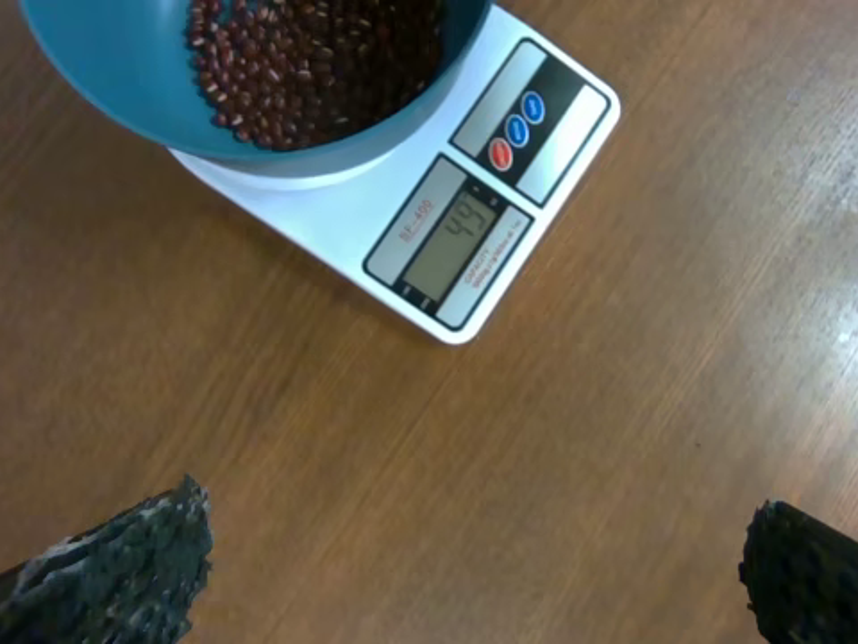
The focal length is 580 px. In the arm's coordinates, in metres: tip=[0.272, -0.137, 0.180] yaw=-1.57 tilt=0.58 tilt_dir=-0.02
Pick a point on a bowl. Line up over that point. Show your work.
Bowl: pixel (111, 42)
Going straight down, the gripper lands at: (479, 441)
Error right in the picture ≈ -0.145 m
Error up in the picture ≈ 0.156 m
Picture right, in the arm's axes = (cos(yaw), sin(yaw)) = (cos(-1.57), sin(-1.57)) = (0.001, -1.000)
Picture up, in the arm's axes = (-sin(yaw), cos(yaw)) = (1.000, 0.001)
Move = error right × picture right + error up × picture up = -0.145 × (0.001, -1.000) + 0.156 × (1.000, 0.001) = (0.156, 0.145) m
Target = tip + move = (0.272, -0.137) + (0.156, 0.145) = (0.428, 0.008) m
Length of the move = √(0.156² + 0.145²) = 0.213 m
Already lined up (within 0.02 m)? 0.213 ≥ 0.02, so no
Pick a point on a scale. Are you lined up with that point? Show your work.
Scale: pixel (428, 224)
Going straight down, the gripper lands at: (479, 441)
Error right in the picture ≈ -0.026 m
Error up in the picture ≈ 0.103 m
Picture right, in the arm's axes = (cos(yaw), sin(yaw)) = (cos(-1.57), sin(-1.57)) = (0.001, -1.000)
Picture up, in the arm's axes = (-sin(yaw), cos(yaw)) = (1.000, 0.001)
Move = error right × picture right + error up × picture up = -0.026 × (0.001, -1.000) + 0.103 × (1.000, 0.001) = (0.103, 0.026) m
Target = tip + move = (0.272, -0.137) + (0.103, 0.026) = (0.375, -0.111) m
Length of the move = √(0.103² + 0.026²) = 0.106 m
Lined up (within 0.02 m)? 0.106 ≥ 0.02, so no
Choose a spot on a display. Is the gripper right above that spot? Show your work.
Display: pixel (463, 226)
Going straight down, the gripper lands at: (479, 441)
Error right in the picture ≈ -0.009 m
Error up in the picture ≈ 0.103 m
Picture right, in the arm's axes = (cos(yaw), sin(yaw)) = (cos(-1.57), sin(-1.57)) = (0.001, -1.000)
Picture up, in the arm's axes = (-sin(yaw), cos(yaw)) = (1.000, 0.001)
Move = error right × picture right + error up × picture up = -0.009 × (0.001, -1.000) + 0.103 × (1.000, 0.001) = (0.103, 0.009) m
Target = tip + move = (0.272, -0.137) + (0.103, 0.009) = (0.375, -0.128) m
Length of the move = √(0.103² + 0.009²) = 0.103 m
Lined up (within 0.02 m)? 0.103 ≥ 0.02, so no
